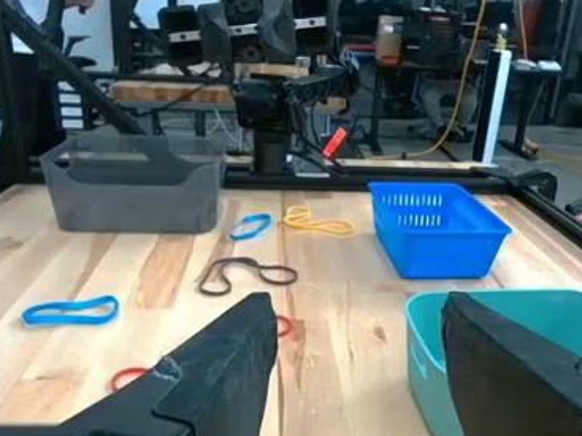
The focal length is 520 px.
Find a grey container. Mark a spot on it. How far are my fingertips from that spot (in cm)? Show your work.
Where the fingertips would meet: pixel (367, 320), depth: about 10.9 cm
Grey container: pixel (135, 184), depth: about 55.5 cm
Forward = object depth - fingertip depth = 55.5 - 10.9 = 44.6 cm
Right of the fingertips: about -20.6 cm
Down from the fingertips: about -7.0 cm
Straight-line distance = sqrt(forward^2 + right^2 + down^2) = sqrt(44.6^2 + (-20.6)^2 + (-7.0)^2) = 49.6 cm
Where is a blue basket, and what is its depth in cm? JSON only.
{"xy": [441, 235], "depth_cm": 47.9}
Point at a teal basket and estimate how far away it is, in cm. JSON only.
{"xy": [571, 316], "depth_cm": 37.5}
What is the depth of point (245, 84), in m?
0.691
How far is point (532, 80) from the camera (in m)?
4.316
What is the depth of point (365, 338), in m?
0.413
